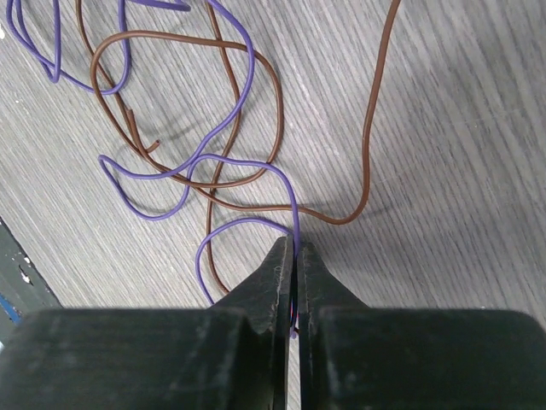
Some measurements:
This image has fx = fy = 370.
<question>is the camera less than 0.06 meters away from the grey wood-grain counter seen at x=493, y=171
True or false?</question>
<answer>false</answer>
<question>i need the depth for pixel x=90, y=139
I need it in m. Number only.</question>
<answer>0.182</answer>
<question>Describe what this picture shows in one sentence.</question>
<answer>A black gripper is positioned over tangled purple and brown wires or cords lying on a grey wood-grain surface.</answer>
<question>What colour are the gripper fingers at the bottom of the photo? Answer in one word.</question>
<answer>Black</answer>
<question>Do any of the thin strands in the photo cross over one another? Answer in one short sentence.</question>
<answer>Yes, the strands cross over one another in several places.</answer>
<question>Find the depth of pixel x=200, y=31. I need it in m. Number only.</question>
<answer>0.134</answer>
